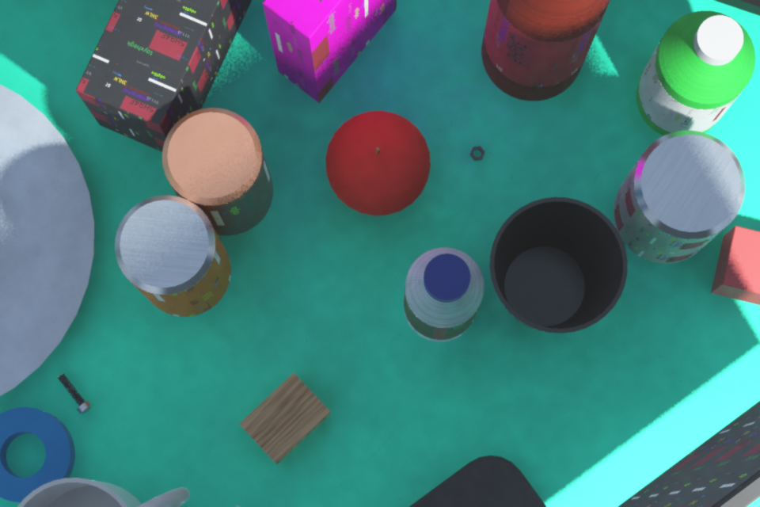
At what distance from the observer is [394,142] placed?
115.4 cm

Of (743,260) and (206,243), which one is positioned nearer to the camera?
(206,243)

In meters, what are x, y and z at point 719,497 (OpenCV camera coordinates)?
(0.154, 0.110, 0.755)

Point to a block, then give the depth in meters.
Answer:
[285, 418], 1.168 meters

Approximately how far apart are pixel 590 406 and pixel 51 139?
0.433 metres

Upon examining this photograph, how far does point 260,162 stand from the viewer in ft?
3.607

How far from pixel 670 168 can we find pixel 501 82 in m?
0.163

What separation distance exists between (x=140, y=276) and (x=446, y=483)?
266 mm

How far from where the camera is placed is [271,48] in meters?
1.235

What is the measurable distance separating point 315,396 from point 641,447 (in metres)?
0.235

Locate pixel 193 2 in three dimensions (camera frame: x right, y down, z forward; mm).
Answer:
(-127, -171, 1137)

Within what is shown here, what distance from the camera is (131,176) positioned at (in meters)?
1.219

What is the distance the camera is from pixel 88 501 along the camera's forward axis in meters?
1.176

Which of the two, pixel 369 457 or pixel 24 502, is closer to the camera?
pixel 24 502

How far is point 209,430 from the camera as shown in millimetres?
1188

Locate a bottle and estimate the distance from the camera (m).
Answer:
(442, 294), 1.064 m

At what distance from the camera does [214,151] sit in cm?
109.7

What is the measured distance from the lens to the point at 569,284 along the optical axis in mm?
1201
